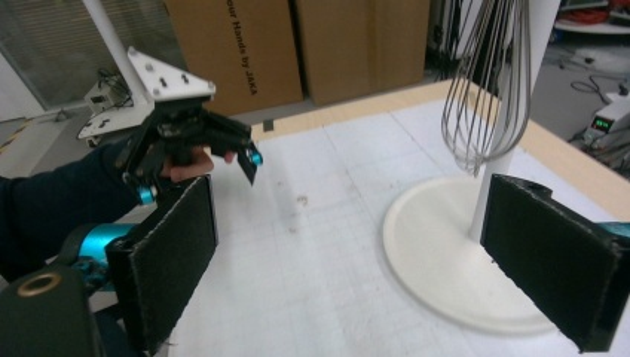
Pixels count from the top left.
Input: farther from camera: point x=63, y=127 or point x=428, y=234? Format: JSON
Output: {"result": "point x=63, y=127"}
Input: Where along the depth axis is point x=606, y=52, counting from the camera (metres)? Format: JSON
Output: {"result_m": 2.02}
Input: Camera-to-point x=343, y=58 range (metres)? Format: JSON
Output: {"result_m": 1.82}
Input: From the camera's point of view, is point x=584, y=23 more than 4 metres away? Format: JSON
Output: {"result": false}
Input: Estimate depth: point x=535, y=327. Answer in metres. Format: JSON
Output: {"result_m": 0.28}
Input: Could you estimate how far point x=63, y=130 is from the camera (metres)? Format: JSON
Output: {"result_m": 2.12}
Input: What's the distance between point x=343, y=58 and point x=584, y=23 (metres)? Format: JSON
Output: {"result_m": 1.64}
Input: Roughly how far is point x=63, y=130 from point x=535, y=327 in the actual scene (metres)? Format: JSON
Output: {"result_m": 2.65}
